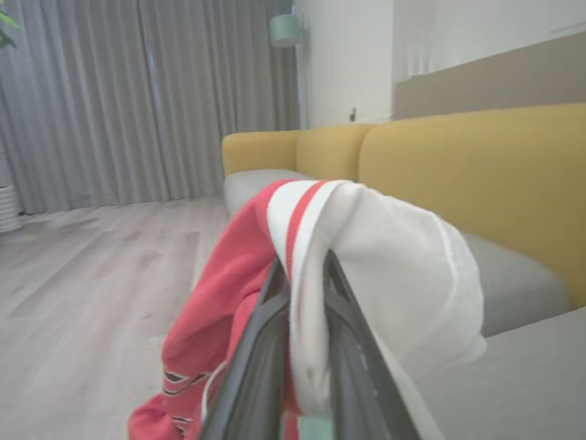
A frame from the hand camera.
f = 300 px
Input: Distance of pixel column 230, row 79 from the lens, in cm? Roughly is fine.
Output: 329 cm.
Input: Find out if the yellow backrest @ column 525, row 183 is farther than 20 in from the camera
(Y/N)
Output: Y.
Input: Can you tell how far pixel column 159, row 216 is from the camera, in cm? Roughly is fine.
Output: 266 cm.
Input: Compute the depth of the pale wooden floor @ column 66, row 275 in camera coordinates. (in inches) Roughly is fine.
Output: 61 in.
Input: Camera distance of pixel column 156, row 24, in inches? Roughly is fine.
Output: 119 in.
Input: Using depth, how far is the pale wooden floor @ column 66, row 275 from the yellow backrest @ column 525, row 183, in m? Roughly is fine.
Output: 1.97 m.
